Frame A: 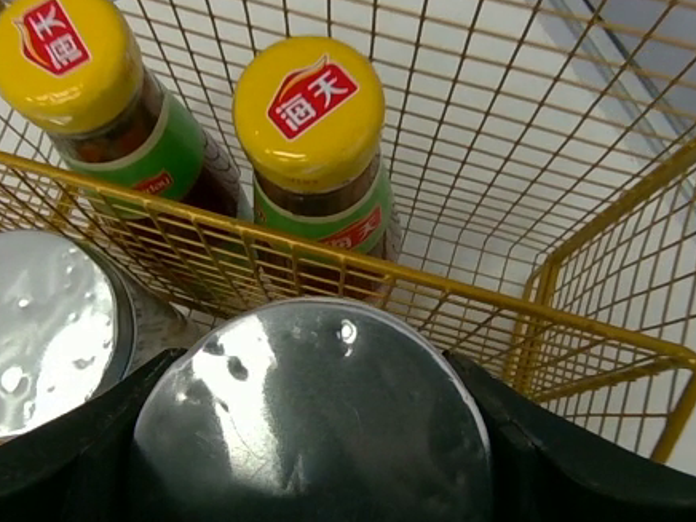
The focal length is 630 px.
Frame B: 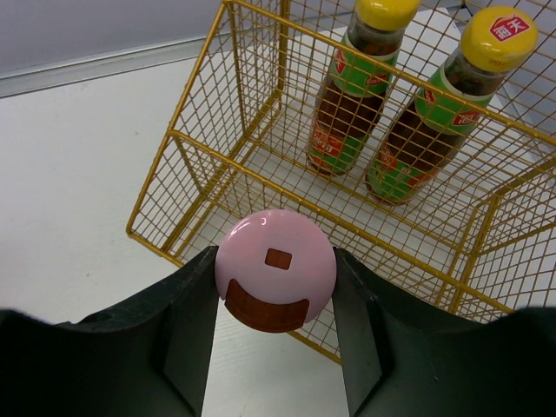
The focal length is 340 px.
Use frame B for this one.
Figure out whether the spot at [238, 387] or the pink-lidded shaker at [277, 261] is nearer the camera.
The pink-lidded shaker at [277, 261].
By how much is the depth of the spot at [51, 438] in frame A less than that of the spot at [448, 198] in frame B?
10.8 inches.
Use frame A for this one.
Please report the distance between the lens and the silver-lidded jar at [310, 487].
3.5 inches.
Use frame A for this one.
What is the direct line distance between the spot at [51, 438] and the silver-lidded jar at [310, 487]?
1.5 inches.
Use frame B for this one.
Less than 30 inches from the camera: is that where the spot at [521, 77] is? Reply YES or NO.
YES.
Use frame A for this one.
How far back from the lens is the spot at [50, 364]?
6.2 inches.
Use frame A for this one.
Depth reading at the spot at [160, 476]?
3.6 inches.
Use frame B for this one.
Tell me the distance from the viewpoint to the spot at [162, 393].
3.1 inches.
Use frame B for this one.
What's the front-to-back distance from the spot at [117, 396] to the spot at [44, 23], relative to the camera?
12.9 inches.
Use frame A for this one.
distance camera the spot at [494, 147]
14.4 inches.
